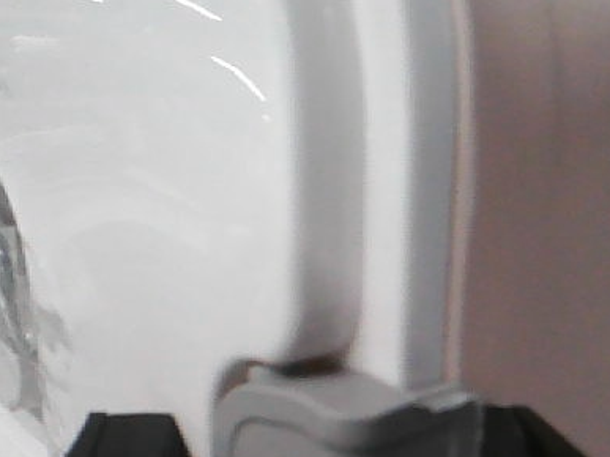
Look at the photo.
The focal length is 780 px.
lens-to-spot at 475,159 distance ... 101 mm
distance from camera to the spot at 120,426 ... 100 mm
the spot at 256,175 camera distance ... 103 mm
